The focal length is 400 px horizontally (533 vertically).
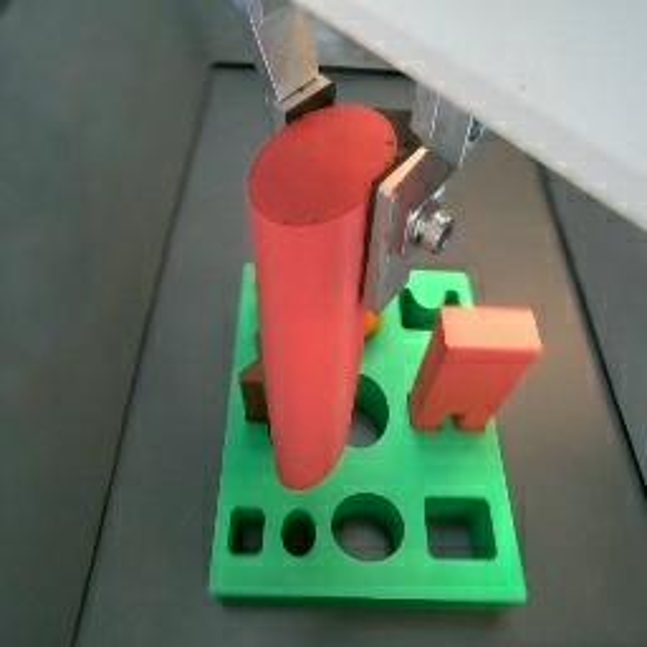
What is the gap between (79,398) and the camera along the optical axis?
0.353 metres

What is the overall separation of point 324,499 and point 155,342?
23.0cm

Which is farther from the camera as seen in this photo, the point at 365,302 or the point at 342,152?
the point at 365,302

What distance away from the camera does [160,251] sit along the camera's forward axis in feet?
1.521

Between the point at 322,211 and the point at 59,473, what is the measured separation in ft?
1.050

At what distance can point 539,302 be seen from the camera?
1.503ft

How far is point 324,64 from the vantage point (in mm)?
638

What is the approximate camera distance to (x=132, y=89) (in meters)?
0.490

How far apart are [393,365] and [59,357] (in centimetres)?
29.8

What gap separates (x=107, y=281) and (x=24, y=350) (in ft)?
0.311

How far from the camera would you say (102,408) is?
36.7 centimetres

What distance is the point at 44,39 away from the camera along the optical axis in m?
0.412

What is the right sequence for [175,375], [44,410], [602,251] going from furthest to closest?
1. [602,251]
2. [175,375]
3. [44,410]

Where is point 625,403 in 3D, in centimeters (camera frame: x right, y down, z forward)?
(31.2, 5.8, 39.5)

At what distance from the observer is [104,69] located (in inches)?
18.23

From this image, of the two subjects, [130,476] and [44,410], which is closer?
[44,410]

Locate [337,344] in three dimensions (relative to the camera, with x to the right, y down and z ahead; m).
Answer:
(0.008, 0.005, 0.155)

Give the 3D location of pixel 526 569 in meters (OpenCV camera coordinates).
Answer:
(0.181, 0.157, 0.336)

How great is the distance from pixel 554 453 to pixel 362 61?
51.3 centimetres

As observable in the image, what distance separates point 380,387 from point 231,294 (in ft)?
0.643

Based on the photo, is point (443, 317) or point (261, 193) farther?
point (443, 317)

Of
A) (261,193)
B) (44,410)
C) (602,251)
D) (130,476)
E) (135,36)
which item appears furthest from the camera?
(135,36)

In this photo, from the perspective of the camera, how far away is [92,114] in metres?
0.434
